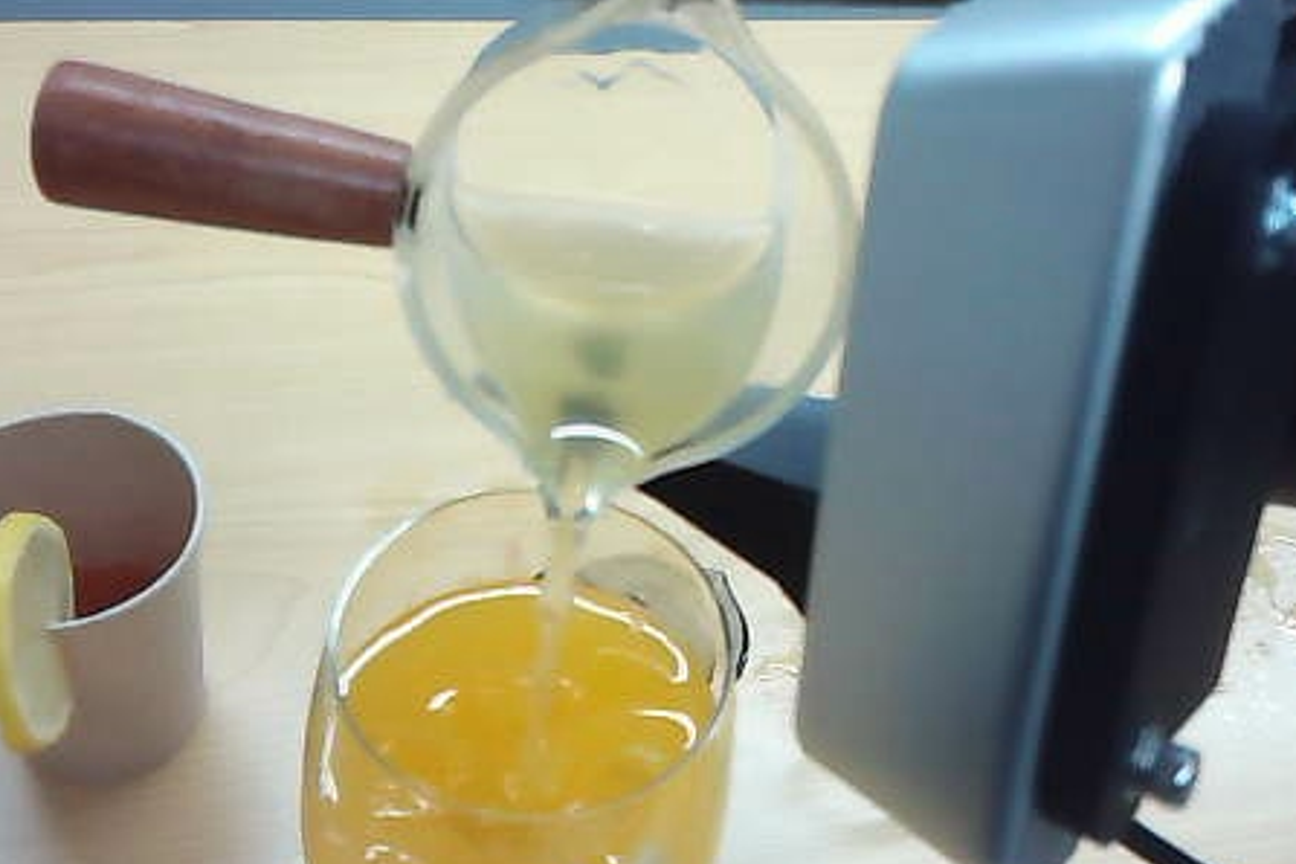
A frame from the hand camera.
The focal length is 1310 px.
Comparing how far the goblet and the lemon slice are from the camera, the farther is the lemon slice.
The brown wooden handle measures 0.016 m across.
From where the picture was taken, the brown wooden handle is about 0.168 m away.
